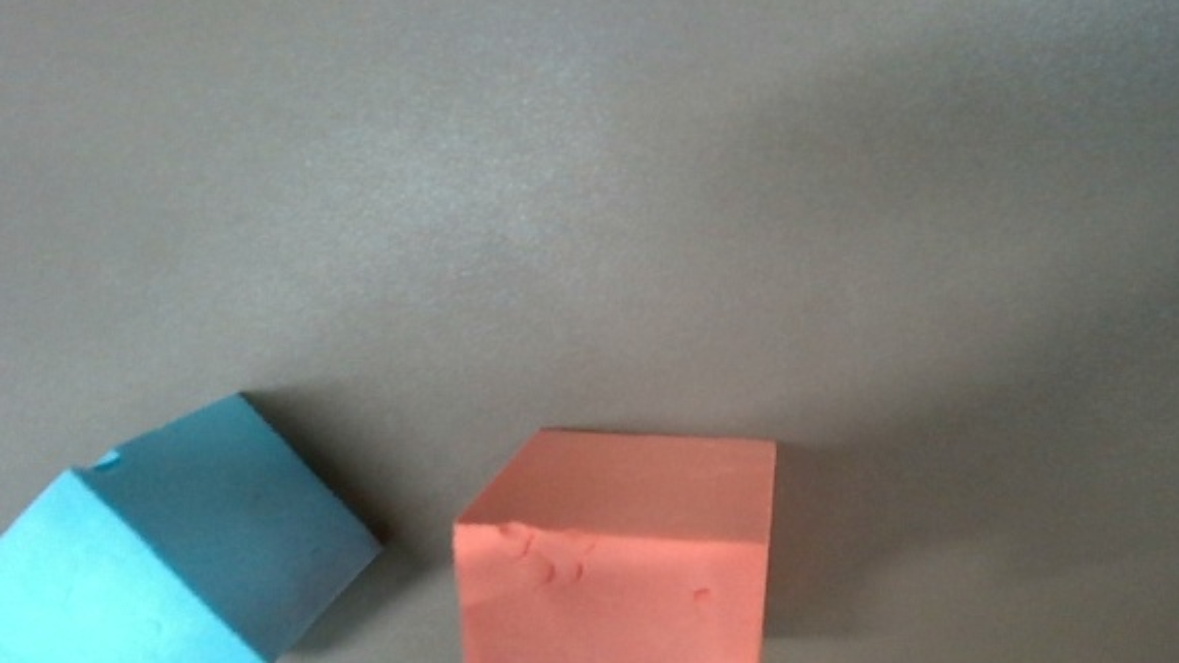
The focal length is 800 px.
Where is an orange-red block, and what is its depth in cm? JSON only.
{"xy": [618, 614], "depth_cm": 15.8}
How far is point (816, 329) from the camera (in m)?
0.195
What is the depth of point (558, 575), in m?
0.156
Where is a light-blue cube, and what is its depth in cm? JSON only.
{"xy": [166, 589], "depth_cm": 17.0}
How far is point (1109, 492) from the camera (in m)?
0.200
